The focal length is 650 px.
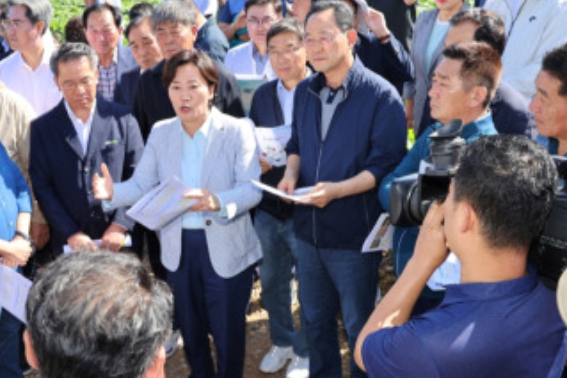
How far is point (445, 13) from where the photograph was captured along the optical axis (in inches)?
197

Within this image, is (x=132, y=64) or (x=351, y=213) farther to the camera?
(x=132, y=64)

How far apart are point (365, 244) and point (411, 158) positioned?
0.48 meters

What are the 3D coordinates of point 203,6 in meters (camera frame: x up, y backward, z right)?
(2.15, -7.66, -0.95)

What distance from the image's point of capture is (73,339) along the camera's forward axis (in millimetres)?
1371

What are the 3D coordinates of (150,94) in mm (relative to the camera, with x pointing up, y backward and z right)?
(679, -4653, -968)

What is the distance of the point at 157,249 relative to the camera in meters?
4.90

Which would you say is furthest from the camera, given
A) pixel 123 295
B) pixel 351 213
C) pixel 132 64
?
pixel 132 64

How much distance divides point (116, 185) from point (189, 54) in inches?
34.7

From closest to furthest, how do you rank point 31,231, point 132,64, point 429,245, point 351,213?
1. point 429,245
2. point 351,213
3. point 31,231
4. point 132,64

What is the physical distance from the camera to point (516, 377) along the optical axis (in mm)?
1869

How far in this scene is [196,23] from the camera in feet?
16.0

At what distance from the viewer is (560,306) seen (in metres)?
1.50

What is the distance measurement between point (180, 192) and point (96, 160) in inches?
35.8

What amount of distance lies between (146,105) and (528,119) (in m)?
2.59

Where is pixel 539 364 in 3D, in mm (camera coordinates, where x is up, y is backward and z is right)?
(-493, -1894, 708)

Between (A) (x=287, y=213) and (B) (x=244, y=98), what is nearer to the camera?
(A) (x=287, y=213)

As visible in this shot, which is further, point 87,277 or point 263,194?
point 263,194

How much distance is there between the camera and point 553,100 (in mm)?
2971

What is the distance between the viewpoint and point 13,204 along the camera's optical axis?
148 inches

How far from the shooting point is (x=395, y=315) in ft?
6.66

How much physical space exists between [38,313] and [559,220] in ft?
4.65

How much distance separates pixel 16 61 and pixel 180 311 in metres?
2.88
